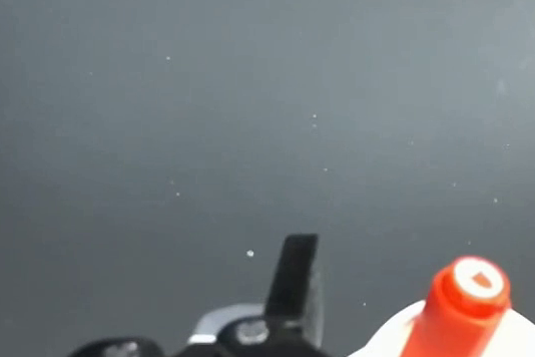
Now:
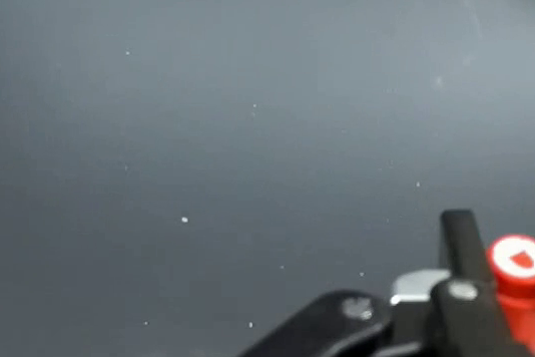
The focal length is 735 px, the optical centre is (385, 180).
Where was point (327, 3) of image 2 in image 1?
[377, 3]
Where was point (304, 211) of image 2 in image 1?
[379, 239]
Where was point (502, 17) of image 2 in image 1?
out of view
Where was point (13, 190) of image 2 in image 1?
[43, 231]
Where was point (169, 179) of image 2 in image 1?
[227, 209]
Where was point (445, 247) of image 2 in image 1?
on the gripper
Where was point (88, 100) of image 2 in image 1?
[125, 118]
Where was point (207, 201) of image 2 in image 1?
[272, 233]
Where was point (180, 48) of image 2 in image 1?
[225, 55]
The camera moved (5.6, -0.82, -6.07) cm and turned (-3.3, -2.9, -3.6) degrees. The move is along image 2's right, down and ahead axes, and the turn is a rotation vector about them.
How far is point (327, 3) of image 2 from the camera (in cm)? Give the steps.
Same point in image 1: (377, 3)
Lens distortion: small
With the camera's turn undone = (377, 3) rotated by (3.3, 2.9, 3.6) degrees = (427, -42)
Parallax in x = 427 - 327 = 100 px
Pixels from centre = 427 - 385 = 42 px
Depth = (focal length × move right - pixels from centre × move ahead) / parallax = (735 × 5.6 - 42 × (-6.07)) / 100 = (4116 - (-254.94)) / 100 = 4370.94 / 100 = 43.7 cm
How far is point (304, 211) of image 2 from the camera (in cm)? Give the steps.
Same point in image 1: (379, 239)
Lens distortion: small
With the camera's turn undone = (379, 239) rotated by (3.3, 2.9, 3.6) degrees = (414, 197)
Parallax in x = 414 - 304 = 110 px
Pixels from centre = 414 - 385 = 29 px
Depth = (focal length × move right - pixels from centre × move ahead) / parallax = (735 × 5.6 - 29 × (-6.07)) / 110 = (4116 - (-176.03)) / 110 = 4292.03 / 110 = 39.0 cm
